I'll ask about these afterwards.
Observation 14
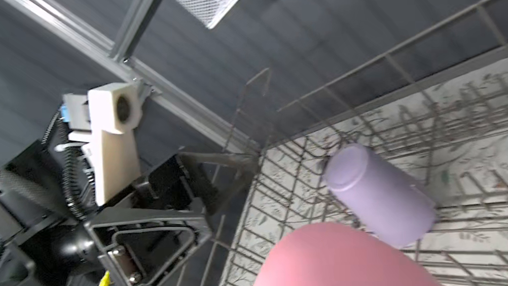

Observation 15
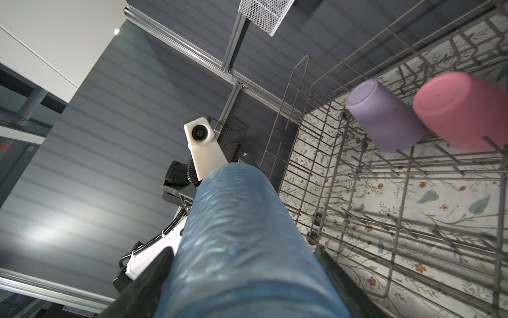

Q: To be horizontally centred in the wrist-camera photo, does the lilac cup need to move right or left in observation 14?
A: Left.
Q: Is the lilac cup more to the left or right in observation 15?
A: Right.
